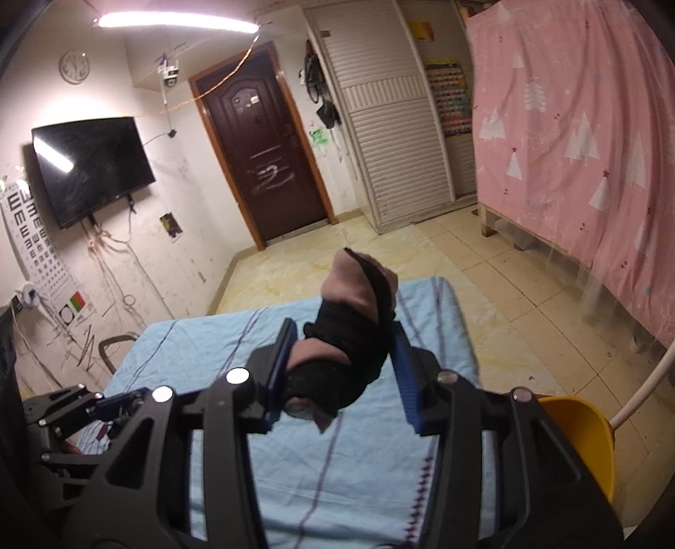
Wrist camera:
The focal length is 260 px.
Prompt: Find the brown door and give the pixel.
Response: (262, 156)

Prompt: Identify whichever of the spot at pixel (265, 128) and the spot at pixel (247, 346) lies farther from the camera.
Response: the spot at pixel (265, 128)

